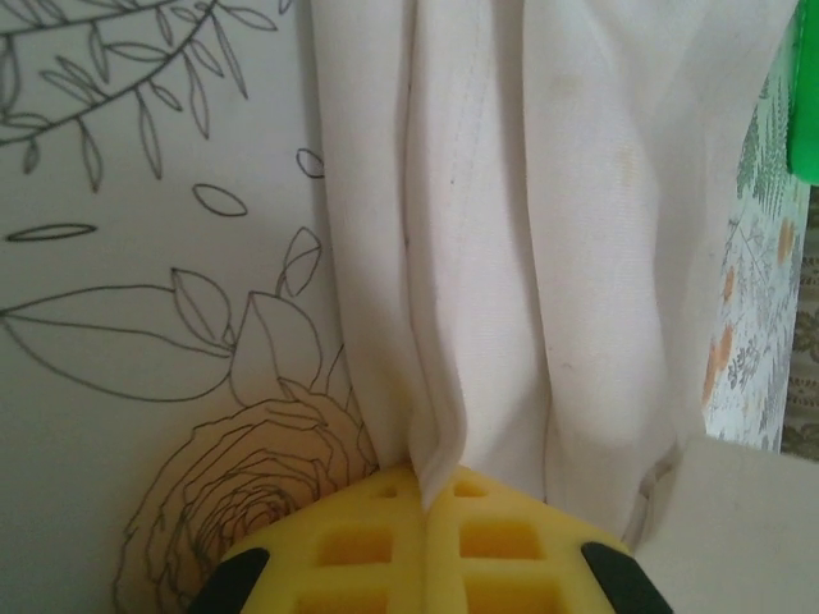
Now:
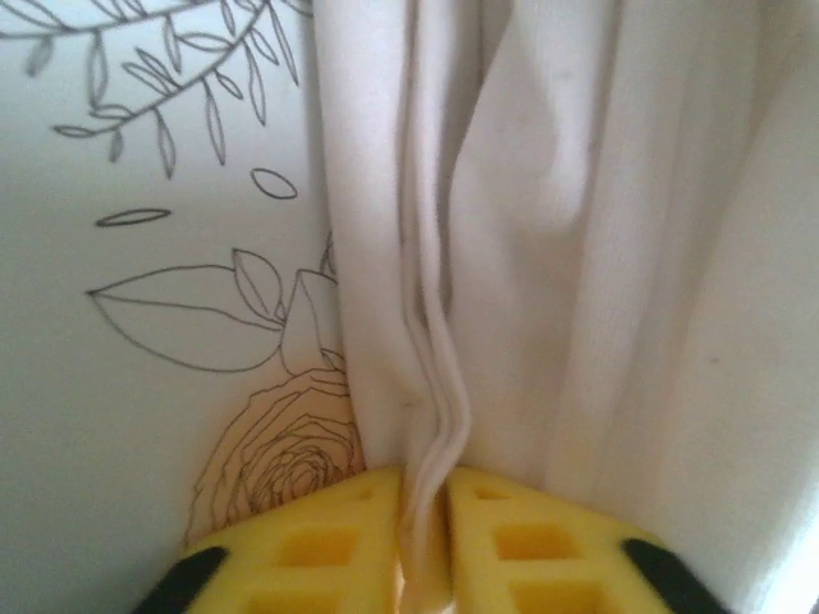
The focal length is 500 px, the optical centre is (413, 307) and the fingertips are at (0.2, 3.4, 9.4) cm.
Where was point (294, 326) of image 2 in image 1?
[246, 353]
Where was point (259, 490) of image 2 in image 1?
[205, 534]
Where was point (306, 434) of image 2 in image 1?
[262, 471]
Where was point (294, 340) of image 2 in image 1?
[247, 368]
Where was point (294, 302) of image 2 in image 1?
[246, 327]
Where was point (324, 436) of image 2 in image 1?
[283, 474]
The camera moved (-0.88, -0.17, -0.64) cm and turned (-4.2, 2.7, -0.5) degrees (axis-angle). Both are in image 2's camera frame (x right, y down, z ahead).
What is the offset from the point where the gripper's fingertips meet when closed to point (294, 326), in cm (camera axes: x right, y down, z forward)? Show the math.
Same point in image 1: (246, 353)
Lens distortion: small
Corrected for the turn = (246, 353) rotated by (4.2, -2.7, 0.5) degrees = (220, 315)
Parallax in x = 220 - 294 = -74 px
Pixels from centre = 220 - 413 = -193 px
Depth = (focal length * move right - pixels from centre * move ahead) / parallax = (500 * (-0.88) - (-193) * (-0.64)) / (-74) = (-440 - 123.52) / (-74) = -563.52 / (-74) = 7.6 cm
Right of the camera = (x - centre x) * depth / focal length = (294 - 413) * 7.6 / 500 = -1.8 cm
Down from the camera = (y - centre y) * depth / focal length = (326 - 307) * 7.6 / 500 = 0.3 cm
From the fingertips = (right, down, depth) - fingertips = (-1.8, 0.3, 7.6) - (0.2, 3.4, 9.4) = (-2.0, -3.1, -1.8) cm
Between the fingers? no
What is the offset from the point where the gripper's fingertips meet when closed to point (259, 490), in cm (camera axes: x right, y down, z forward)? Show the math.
Same point in image 1: (205, 534)
Lens distortion: small
Corrected for the turn = (205, 534) rotated by (4.2, -2.7, 0.5) degrees = (182, 493)
Parallax in x = 182 - 259 = -77 px
Pixels from centre = 182 - 413 = -231 px
Depth = (focal length * move right - pixels from centre * move ahead) / parallax = (500 * (-0.88) - (-231) * (-0.64)) / (-77) = (-440 - 147.84) / (-77) = -587.84 / (-77) = 7.6 cm
Right of the camera = (x - centre x) * depth / focal length = (259 - 413) * 7.6 / 500 = -2.3 cm
Down from the camera = (y - centre y) * depth / focal length = (490 - 307) * 7.6 / 500 = 2.8 cm
From the fingertips = (right, down, depth) - fingertips = (-2.3, 2.8, 7.6) - (0.2, 3.4, 9.4) = (-2.5, -0.6, -1.8) cm
Between the fingers? maybe
